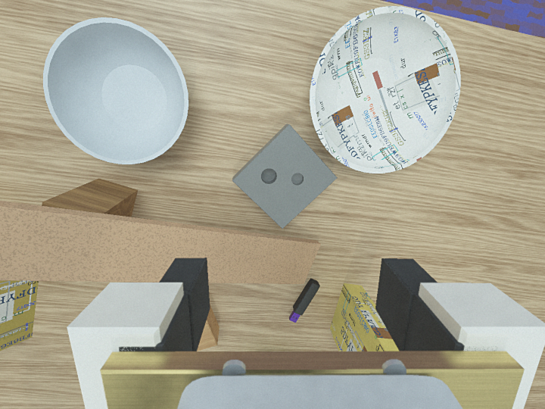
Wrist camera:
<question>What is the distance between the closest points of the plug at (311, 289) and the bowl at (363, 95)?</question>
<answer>About 12.8 centimeters</answer>
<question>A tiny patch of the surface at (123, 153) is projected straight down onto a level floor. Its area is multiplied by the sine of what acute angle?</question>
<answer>About 22 deg</answer>
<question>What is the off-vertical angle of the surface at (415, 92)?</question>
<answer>About 59 deg</answer>
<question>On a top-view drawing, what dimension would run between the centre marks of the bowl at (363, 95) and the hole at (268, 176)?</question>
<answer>About 11.6 centimeters</answer>
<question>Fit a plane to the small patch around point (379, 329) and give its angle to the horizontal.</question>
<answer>About 90 deg</answer>
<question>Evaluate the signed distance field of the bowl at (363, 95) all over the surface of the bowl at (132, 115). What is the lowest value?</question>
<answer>About 9.4 centimeters</answer>
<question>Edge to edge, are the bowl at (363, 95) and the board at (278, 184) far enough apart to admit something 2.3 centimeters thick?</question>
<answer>No</answer>
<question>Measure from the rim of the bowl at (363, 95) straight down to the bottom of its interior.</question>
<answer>About 2.7 centimeters</answer>
